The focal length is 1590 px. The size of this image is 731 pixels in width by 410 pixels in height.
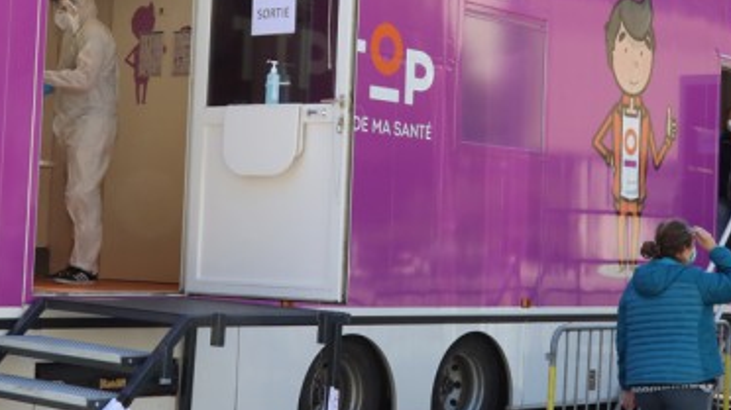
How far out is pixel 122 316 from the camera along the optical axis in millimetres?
7258

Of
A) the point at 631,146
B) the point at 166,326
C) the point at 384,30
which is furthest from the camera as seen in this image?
the point at 631,146

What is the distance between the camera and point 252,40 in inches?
321

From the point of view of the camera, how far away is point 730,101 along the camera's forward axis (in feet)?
42.8

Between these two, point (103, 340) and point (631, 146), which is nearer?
point (103, 340)

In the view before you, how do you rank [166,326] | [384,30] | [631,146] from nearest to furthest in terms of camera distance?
[166,326], [384,30], [631,146]

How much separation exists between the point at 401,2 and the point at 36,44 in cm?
247

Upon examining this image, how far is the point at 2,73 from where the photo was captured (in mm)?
7193

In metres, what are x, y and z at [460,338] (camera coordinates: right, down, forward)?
(0.57, 0.80, 9.54)

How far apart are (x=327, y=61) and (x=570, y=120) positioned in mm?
2947

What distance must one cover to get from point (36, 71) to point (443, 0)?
288cm

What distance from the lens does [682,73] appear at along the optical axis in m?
11.5

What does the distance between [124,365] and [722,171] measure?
22.8 feet

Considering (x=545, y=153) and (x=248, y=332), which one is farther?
(x=545, y=153)

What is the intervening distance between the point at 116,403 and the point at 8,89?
1.62m

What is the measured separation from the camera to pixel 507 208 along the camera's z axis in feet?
32.4

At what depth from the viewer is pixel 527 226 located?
1003 centimetres

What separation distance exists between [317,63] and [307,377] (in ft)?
5.48

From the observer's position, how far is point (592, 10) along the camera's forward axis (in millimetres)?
10600

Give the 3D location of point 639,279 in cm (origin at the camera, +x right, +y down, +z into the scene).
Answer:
(131, 36, 761)

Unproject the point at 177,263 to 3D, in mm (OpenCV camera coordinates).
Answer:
(-1170, 367, 9958)

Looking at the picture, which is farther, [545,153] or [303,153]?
[545,153]

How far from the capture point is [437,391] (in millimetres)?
9505
